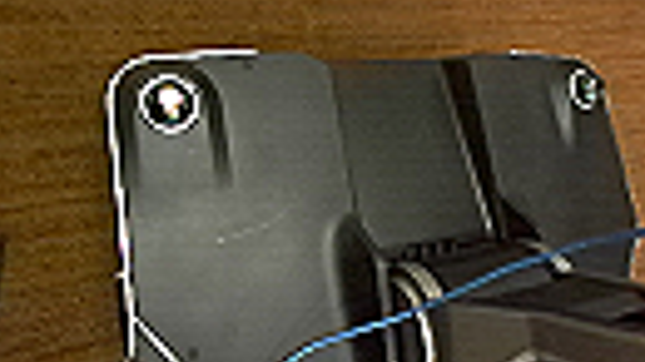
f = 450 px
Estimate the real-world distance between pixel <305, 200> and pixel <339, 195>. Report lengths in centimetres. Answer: roughly 3.8 centimetres
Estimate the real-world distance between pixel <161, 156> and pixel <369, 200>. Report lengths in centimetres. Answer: roughly 22.6 centimetres
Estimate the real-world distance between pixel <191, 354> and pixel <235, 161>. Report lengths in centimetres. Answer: roughly 18.5 centimetres
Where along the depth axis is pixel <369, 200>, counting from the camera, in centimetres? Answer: I'd say 51.4 centimetres.
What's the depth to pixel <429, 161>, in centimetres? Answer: About 55.7 centimetres.
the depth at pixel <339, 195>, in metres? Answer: Close to 0.471 metres.
